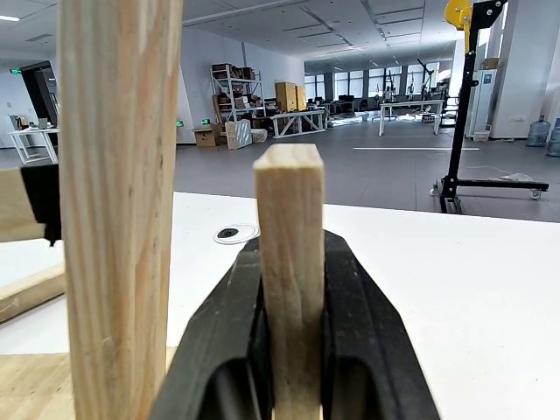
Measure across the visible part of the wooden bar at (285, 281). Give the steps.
Actual span ~ 1.3 cm
Edge pixels: (262, 281), (324, 281)
Span in the image = 324 - 262 = 62 px
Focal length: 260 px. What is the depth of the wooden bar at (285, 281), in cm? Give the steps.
Distance from the camera = focal length * actual span / span in the image = 260 * 1.3 / 62 = 5.5 cm
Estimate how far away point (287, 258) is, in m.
0.06
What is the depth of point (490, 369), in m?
0.19
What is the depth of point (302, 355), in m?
0.06
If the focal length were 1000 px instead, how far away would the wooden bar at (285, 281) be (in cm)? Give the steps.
Distance from the camera = focal length * actual span / span in the image = 1000 * 1.3 / 62 = 21.0 cm
